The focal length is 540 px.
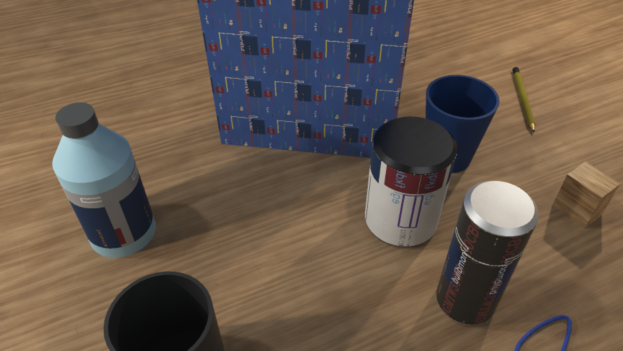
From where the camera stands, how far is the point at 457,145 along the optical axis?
1.838 ft

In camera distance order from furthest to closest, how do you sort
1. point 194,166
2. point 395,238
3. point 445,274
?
point 194,166, point 395,238, point 445,274

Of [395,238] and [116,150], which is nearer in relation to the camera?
[116,150]

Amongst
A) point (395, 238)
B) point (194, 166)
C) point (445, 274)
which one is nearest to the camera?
point (445, 274)

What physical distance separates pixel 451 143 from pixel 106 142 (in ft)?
0.97

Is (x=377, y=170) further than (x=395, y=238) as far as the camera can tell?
No

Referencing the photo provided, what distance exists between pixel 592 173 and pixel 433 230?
0.17 metres

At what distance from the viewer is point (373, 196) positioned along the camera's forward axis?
1.656ft

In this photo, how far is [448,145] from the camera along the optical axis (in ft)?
1.54

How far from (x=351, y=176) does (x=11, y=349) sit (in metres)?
0.36

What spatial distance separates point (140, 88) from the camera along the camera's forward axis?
0.71 meters

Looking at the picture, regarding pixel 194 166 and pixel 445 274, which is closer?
pixel 445 274

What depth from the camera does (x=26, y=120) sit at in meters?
0.66

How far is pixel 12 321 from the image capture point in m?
0.47

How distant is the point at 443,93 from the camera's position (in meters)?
0.59

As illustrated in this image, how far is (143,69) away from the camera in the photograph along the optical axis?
0.74 m

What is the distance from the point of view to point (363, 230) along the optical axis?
0.54 metres

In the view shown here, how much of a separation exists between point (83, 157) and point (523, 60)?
590 millimetres

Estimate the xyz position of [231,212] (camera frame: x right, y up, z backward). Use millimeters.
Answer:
(-83, -39, -561)

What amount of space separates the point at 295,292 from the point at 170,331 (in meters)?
0.11

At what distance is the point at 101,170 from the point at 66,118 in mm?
50

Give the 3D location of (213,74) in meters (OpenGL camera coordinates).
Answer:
(-0.102, 0.105, -0.560)

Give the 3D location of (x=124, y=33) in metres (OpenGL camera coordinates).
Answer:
(-0.278, 0.212, -0.802)
